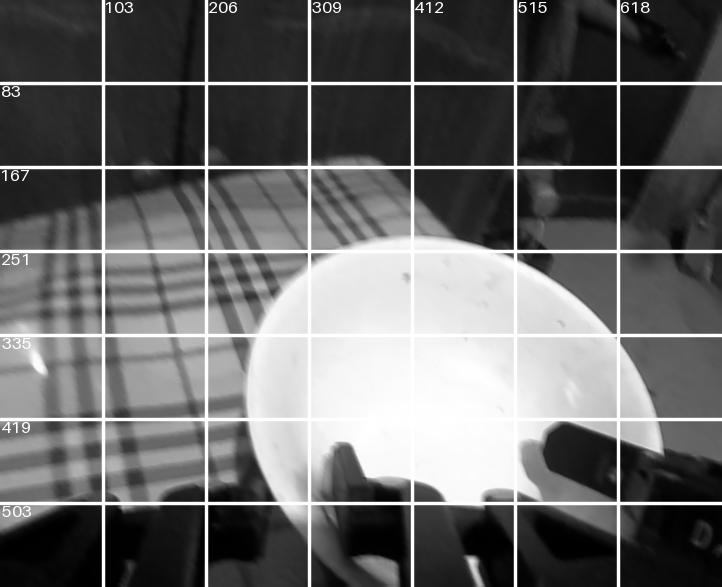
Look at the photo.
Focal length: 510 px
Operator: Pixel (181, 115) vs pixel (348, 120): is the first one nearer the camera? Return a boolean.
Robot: true
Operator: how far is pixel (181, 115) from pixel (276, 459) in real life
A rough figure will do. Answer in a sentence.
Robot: It's about 352 millimeters.
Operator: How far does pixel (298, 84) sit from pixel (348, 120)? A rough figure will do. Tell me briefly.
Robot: Around 65 millimeters, point to point.
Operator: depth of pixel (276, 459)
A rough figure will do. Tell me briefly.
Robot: Close to 131 millimeters.
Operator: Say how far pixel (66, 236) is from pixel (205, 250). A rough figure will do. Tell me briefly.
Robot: Approximately 100 millimeters.
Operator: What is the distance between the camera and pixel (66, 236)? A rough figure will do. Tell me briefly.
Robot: 304 millimeters or so.
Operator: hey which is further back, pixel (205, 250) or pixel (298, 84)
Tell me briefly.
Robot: Farther: pixel (298, 84)
